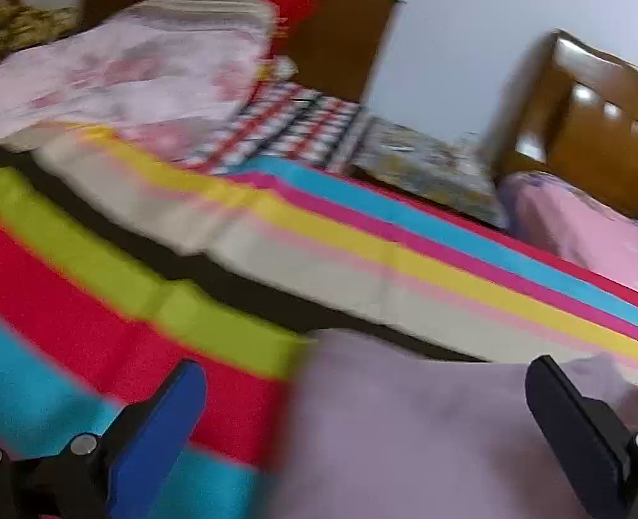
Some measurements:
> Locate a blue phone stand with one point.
I can't see the blue phone stand here.
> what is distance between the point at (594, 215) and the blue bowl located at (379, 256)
I don't see any blue bowl in this image.
> How much distance separates the camera from the point at (383, 37)?
51.2 in
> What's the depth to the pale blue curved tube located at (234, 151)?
I don't see any pale blue curved tube in this image.
> Point to a floral quilt.
(72, 84)
> Tell me how far into the scene the striped bedspread located at (53, 318) sits, measured from the camera.
8.8 in
> Find a pink sheet. Give the pixel, then the depth in inches.
(602, 236), 37.6 in
